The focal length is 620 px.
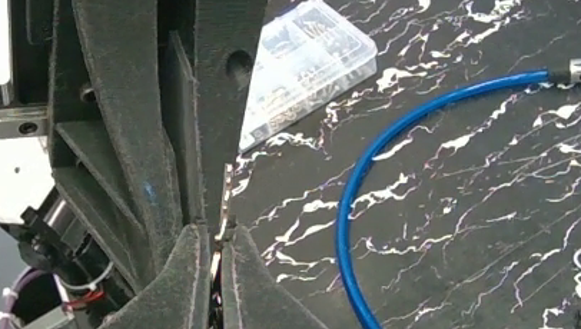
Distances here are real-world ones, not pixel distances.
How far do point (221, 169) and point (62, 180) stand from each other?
6.1 cm

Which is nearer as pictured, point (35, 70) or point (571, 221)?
point (35, 70)

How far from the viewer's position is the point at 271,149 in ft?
2.32

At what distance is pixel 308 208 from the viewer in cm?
65.1

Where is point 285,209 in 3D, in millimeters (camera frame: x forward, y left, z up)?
(655, 7, -47)

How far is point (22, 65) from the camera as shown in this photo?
0.575 ft

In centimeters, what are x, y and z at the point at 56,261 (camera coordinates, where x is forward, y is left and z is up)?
(55.9, 21.8, -9.0)

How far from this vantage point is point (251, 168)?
2.302ft

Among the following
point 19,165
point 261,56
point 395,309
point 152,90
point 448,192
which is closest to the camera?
point 152,90

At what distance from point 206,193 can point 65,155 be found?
0.181ft

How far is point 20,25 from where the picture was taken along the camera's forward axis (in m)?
0.16

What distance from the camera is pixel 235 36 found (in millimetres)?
159

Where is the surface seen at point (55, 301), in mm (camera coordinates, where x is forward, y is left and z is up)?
(649, 255, -148)

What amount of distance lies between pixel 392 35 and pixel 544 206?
297 millimetres

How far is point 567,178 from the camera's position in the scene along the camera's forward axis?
607 mm

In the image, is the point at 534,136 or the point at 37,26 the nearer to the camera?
the point at 37,26

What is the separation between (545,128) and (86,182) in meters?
0.56

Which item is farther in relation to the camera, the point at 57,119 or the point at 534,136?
the point at 534,136

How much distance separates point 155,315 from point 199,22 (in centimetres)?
8.5

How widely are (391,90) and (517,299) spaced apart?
28.0 centimetres

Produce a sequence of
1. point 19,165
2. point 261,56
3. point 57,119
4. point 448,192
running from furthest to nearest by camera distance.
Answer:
point 261,56 → point 448,192 → point 19,165 → point 57,119

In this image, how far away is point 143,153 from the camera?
0.504ft

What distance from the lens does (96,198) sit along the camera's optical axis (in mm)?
189
